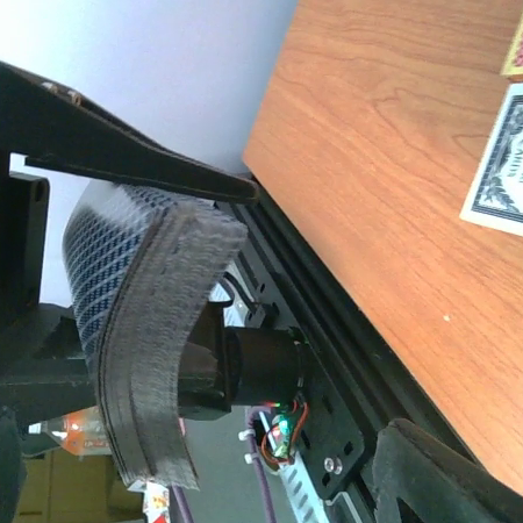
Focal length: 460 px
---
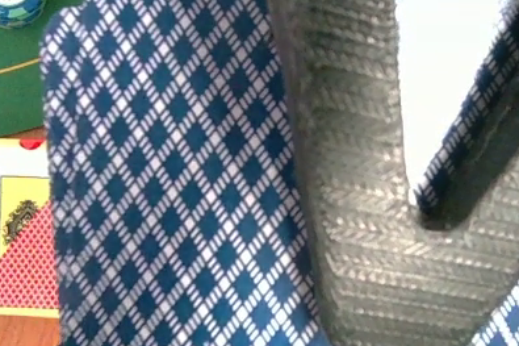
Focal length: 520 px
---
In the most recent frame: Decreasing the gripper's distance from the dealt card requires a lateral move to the left.
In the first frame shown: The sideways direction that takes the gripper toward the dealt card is right.
